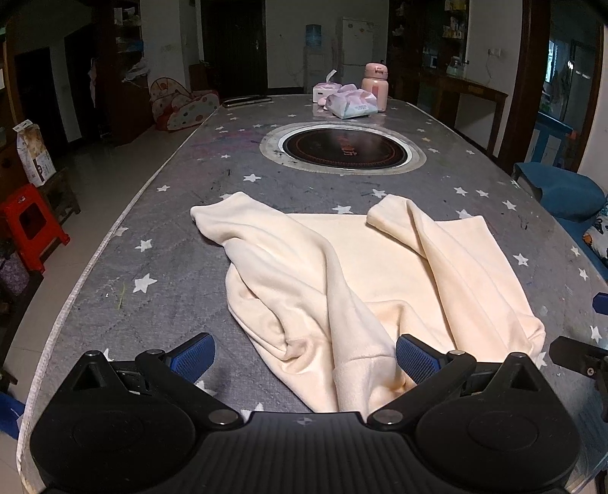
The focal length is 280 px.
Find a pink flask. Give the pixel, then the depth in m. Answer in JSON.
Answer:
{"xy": [373, 87], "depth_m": 0.671}

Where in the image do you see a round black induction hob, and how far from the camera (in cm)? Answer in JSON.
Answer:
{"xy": [344, 150], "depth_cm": 48.6}

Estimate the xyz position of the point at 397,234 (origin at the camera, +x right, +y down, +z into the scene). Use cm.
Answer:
(9.2, -3.3, 27.1)

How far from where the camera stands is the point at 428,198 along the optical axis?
356 mm

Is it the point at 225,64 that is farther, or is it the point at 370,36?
the point at 225,64

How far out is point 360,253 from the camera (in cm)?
26.3

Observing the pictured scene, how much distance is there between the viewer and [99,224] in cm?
150.6

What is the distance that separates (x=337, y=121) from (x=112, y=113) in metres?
3.506

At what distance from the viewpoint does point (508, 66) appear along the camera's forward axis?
146.5cm

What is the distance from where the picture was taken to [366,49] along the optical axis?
3.324 m

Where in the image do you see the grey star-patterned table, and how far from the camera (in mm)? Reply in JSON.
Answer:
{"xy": [181, 243], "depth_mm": 285}

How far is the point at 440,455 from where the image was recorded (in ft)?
0.140

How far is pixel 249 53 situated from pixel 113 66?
7.395 feet

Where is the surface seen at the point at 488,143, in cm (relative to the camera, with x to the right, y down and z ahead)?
(172.9, -117.4, 207.2)

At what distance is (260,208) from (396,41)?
16.108 ft

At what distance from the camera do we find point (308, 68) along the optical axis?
3777 millimetres

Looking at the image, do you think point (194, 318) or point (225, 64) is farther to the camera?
point (225, 64)

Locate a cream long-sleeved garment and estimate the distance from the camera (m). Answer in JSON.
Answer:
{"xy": [396, 273], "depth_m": 0.243}

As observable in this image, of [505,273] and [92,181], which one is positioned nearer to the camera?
[505,273]

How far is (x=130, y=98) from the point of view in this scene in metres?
2.641

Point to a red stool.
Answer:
(29, 225)

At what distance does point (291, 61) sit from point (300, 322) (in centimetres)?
494.3
